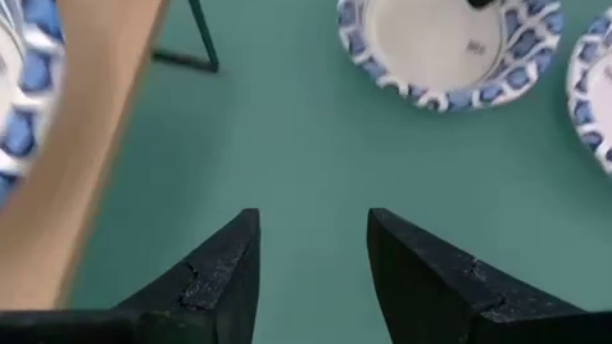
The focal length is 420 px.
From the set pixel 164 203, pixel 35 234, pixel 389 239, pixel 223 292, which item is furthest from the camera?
pixel 164 203

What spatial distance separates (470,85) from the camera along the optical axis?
15.27 inches

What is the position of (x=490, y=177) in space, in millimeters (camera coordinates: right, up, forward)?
(164, -5, 383)

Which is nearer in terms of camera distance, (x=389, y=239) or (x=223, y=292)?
(x=223, y=292)

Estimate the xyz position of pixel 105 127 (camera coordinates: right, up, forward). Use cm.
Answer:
(-10.7, 2.4, 21.4)

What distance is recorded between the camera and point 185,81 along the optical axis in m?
0.38

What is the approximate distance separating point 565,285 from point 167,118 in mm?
374

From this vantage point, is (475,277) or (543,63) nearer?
(475,277)

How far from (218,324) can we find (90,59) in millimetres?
211

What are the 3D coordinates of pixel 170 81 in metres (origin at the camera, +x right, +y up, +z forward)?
(-0.129, 0.086, 0.383)

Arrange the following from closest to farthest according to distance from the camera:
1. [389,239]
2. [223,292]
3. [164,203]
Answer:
[223,292], [389,239], [164,203]

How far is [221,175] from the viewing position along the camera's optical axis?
0.37 meters

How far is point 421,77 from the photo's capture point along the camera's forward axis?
15.39 inches

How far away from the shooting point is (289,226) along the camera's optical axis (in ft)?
1.18

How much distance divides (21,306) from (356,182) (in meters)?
0.26

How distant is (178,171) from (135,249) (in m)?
0.08

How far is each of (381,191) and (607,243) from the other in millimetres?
198

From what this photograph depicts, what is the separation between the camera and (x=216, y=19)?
1.315 ft

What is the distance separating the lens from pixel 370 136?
384mm

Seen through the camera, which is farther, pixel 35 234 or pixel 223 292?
pixel 35 234

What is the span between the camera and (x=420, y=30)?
405 mm

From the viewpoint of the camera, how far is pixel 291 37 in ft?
1.32

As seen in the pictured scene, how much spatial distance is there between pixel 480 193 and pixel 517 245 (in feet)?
0.17
